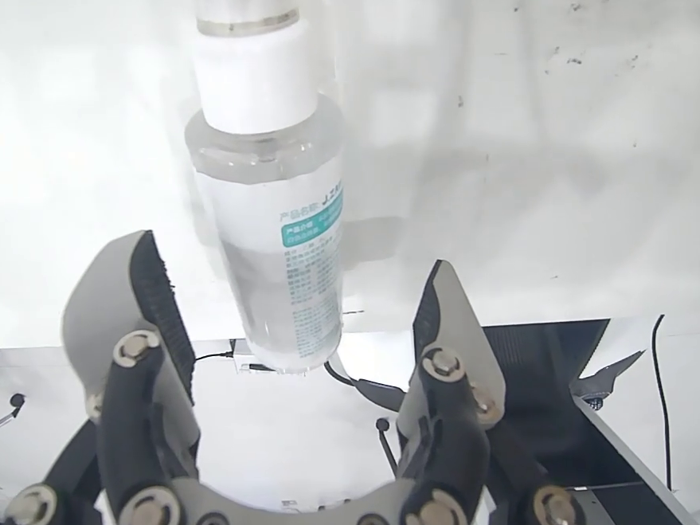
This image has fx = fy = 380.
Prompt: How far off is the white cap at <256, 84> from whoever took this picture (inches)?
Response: Roughly 3.0in.

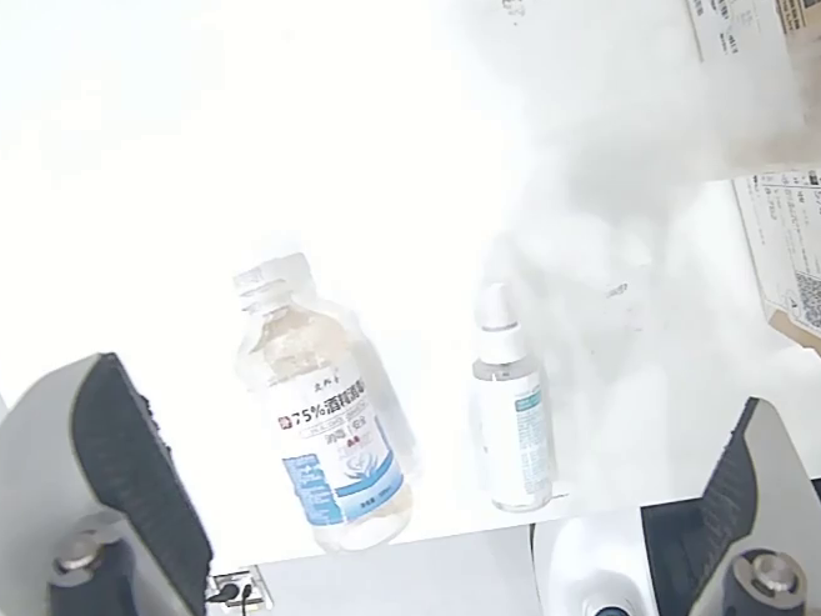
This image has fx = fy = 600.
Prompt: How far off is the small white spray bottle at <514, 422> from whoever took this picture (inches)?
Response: Roughly 13.7in.

